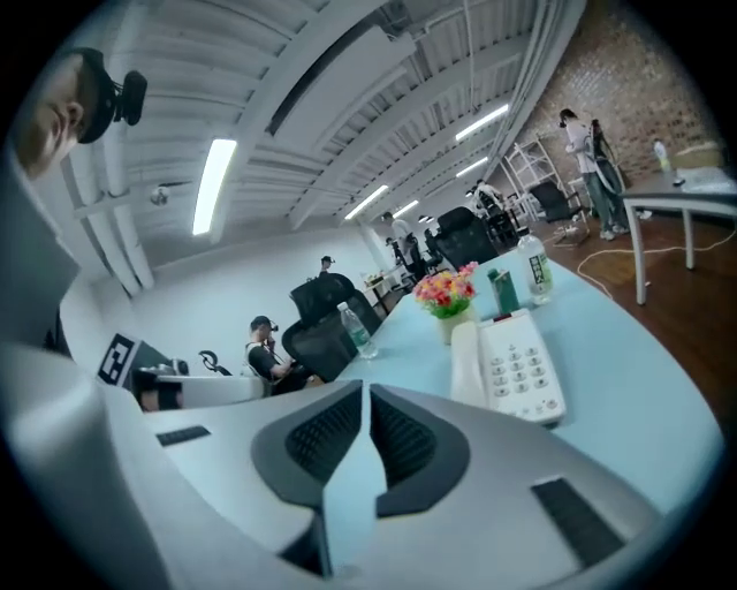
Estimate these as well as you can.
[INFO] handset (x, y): (465, 361)
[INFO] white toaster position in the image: No white toaster in this image.
